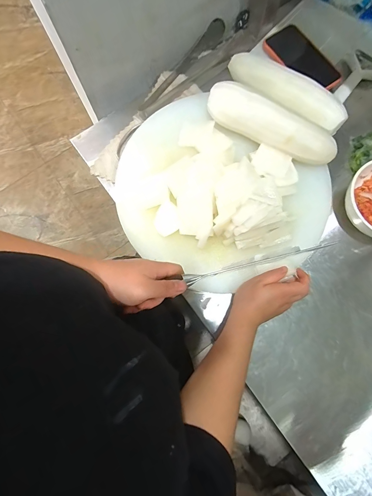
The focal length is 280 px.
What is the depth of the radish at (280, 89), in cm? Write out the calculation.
Edge pixels: (232, 56), (346, 120)
Real size ≈ 24.5 cm
Size in pixels = √((346 - 232)² + (120 - 56)²) = 131 px
Distance from the camera = focal length × real size / size in pixels = 280 × 24.5 / 131 = 52.4 cm
